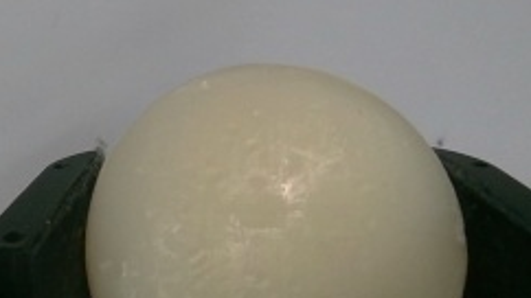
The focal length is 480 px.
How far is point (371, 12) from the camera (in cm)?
20.9
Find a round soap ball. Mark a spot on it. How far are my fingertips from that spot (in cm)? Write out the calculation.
Where the fingertips would meet: pixel (255, 185), depth: about 11.4 cm
Round soap ball: pixel (277, 248), depth: about 6.9 cm
Forward = object depth - fingertip depth = 6.9 - 11.4 = -4.5 cm
Right of the fingertips: about -0.1 cm
Down from the fingertips: about 0.6 cm
Total distance = sqrt(forward^2 + right^2 + down^2) = sqrt((-4.5)^2 + (-0.1)^2 + 0.6^2) = 4.5 cm
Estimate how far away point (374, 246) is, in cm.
7.0
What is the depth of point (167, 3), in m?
0.210
